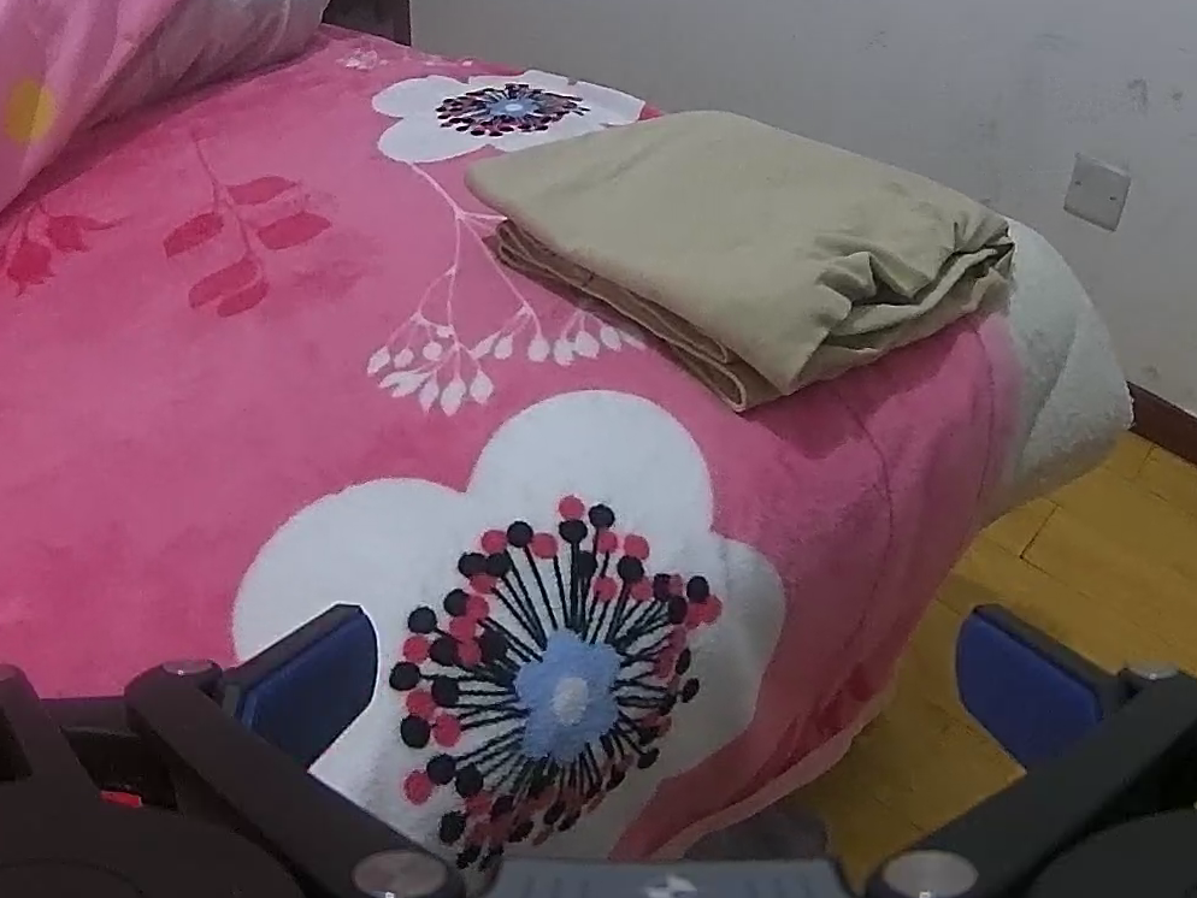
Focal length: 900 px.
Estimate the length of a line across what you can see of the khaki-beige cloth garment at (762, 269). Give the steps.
True size ≈ 27.4 cm
Opposite edges: (469, 173), (943, 329)
Apparent size = sqrt((943 - 469)^2 + (329 - 173)^2) = 499 px
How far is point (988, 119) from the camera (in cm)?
117.4
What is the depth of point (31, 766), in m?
0.063
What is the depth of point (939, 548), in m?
0.467
